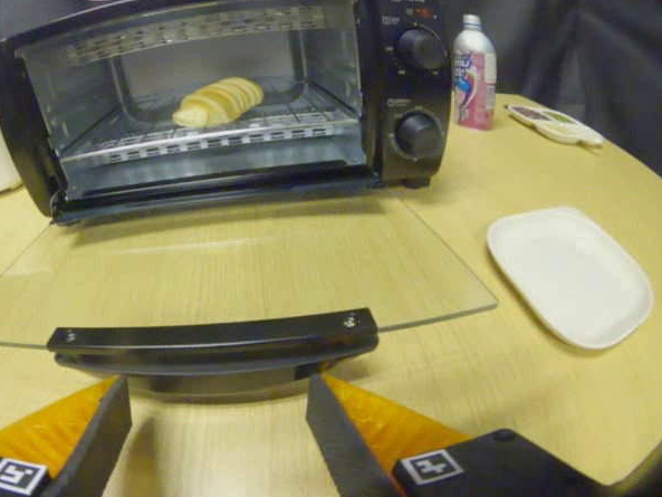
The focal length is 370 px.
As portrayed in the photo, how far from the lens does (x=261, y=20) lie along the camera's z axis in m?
0.244

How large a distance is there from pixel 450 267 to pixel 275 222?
0.444 feet

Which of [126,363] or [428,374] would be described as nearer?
[126,363]

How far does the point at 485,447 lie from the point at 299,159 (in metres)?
0.266

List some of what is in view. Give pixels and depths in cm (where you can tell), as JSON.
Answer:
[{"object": "wooden table", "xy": [232, 485], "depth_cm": 11.5}, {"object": "small bottle", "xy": [475, 72], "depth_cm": 43.0}, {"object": "white square plate", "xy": [569, 275]}, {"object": "smaller flat dish", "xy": [554, 123]}, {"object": "wire rack", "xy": [210, 139]}]

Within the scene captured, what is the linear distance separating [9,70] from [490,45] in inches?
22.14

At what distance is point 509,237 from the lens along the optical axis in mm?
259

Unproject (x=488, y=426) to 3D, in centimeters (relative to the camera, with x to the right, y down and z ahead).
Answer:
(8.1, 9.1, 14.0)

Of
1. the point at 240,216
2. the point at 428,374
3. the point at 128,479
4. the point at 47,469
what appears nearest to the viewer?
the point at 47,469

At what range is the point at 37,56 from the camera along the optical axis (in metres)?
0.166

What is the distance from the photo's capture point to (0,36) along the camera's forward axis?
394 mm

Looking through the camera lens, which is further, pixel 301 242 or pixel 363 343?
pixel 301 242

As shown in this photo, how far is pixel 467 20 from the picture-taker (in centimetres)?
39.6

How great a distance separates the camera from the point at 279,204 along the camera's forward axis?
300 millimetres

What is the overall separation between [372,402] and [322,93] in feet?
1.066

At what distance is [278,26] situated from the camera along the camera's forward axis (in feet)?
0.839

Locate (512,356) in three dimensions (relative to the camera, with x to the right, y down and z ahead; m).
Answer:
(0.104, 0.065, 0.174)

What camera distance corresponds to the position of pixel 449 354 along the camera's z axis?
0.582ft
